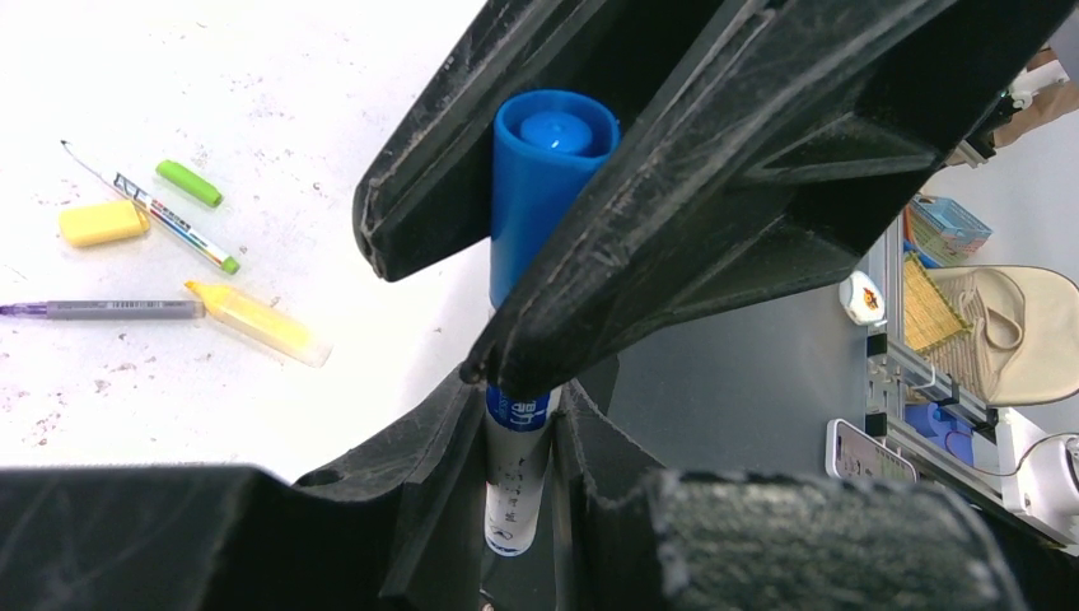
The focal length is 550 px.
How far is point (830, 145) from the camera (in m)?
0.09
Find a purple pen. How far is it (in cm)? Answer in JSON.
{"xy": [54, 311], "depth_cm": 32.9}
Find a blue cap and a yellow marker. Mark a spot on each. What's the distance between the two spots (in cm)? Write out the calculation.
Blue cap: pixel (556, 127), depth ≈ 7.8 cm
Yellow marker: pixel (234, 308), depth ≈ 37.5 cm
Difference across the image ≈ 21.1 cm
Depth difference = 37.5 − 7.8 = 29.7 cm
Total distance = √(difference across the image² + depth difference²) = √(21.1² + 29.7²) = 36.4 cm
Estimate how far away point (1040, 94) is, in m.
1.15
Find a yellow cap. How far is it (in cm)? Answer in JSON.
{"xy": [110, 222], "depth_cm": 34.9}
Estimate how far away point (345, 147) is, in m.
0.46
